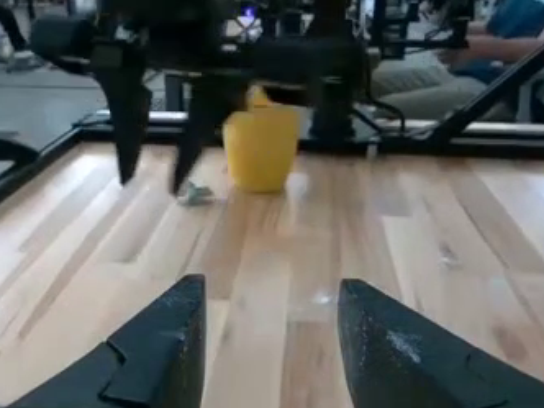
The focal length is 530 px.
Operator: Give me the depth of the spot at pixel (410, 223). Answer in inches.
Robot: 22 inches.
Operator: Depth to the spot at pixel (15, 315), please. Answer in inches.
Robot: 16 inches.
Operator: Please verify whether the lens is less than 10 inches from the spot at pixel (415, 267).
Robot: No.
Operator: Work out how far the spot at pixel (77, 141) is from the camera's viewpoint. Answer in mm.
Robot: 798 millimetres.
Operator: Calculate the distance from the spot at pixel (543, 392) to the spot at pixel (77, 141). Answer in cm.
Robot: 81 centimetres.
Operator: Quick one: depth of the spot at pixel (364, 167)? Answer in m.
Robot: 0.72 metres.
